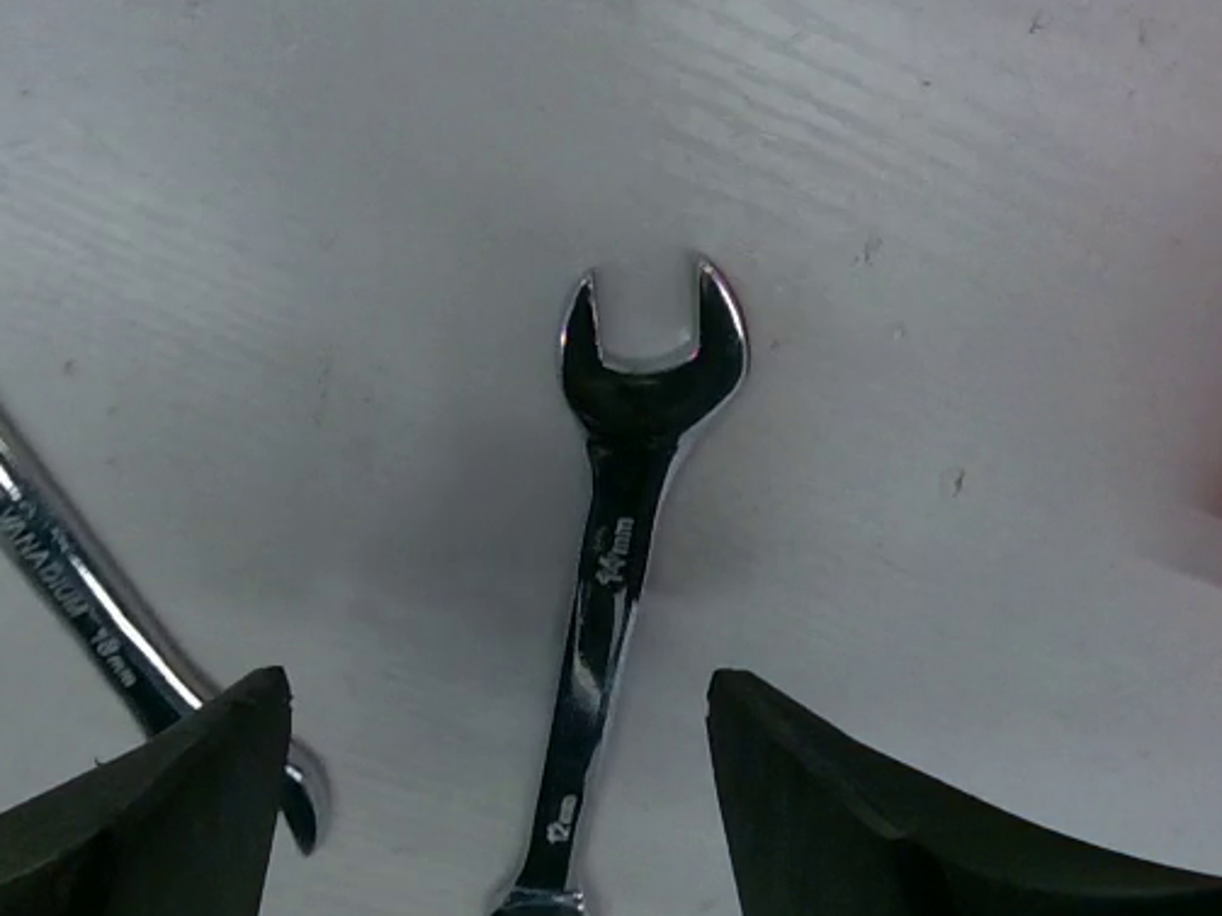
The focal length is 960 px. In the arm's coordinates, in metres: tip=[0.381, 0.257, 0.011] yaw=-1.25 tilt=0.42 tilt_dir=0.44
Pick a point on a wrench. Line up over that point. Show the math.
Wrench: at (645, 419)
Spot straight below the gripper: (502, 621)
Gap right in the image ≈ 0.023 m
Gap up in the image ≈ 0.038 m
Image right, in the arm's axes = (cos(yaw), sin(yaw)) = (cos(-1.25), sin(-1.25)) = (0.315, -0.949)
Image up, in the arm's axes = (-sin(yaw), cos(yaw)) = (0.949, 0.315)
Move = gap right × image right + gap up × image up = 0.023 × (0.315, -0.949) + 0.038 × (0.949, 0.315) = (0.043, -0.010) m
New position = tip + move = (0.381, 0.257) + (0.043, -0.010) = (0.424, 0.247) m
Length of the move = √(0.043² + (-0.010)²) = 0.044 m
Lined up before moving (within 0.02 m)? 0.044 ≥ 0.02, so no
